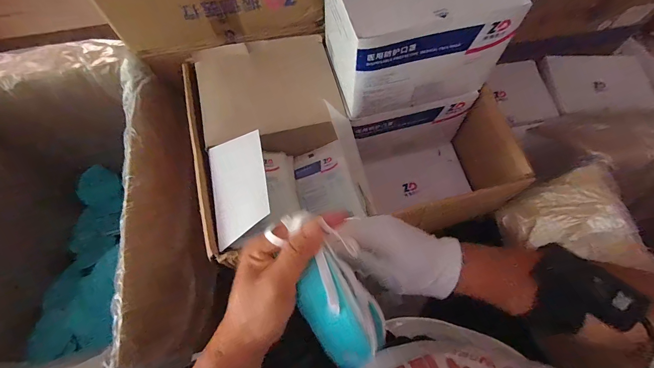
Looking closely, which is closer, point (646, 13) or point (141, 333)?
point (141, 333)

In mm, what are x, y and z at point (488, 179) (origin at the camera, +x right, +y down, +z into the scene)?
(346, -10, 691)

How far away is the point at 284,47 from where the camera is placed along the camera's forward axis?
0.65 m

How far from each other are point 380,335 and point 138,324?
401 millimetres

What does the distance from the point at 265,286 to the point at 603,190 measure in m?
0.59

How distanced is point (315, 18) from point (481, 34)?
325mm

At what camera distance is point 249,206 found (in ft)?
1.68

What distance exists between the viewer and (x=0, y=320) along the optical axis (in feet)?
2.31

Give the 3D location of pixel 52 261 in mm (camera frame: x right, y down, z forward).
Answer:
(-705, 201, 831)

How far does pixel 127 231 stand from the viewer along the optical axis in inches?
20.40

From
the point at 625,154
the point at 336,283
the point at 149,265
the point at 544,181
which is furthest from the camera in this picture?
the point at 625,154

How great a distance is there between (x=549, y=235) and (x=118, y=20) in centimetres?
87.8

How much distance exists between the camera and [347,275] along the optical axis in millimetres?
241

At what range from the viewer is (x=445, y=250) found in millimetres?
303

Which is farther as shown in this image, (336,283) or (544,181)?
(544,181)

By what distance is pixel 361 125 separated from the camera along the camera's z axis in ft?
2.01

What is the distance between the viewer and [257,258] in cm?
24.4

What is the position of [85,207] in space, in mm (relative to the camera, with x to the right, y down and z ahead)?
(-740, 73, 987)

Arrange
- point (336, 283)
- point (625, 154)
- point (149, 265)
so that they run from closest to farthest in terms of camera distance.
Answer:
point (336, 283) < point (149, 265) < point (625, 154)

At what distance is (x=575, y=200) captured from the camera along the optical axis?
57.1 centimetres

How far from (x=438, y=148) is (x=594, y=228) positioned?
0.34m

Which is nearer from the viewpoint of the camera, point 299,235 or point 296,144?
point 299,235

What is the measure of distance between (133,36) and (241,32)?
0.664ft
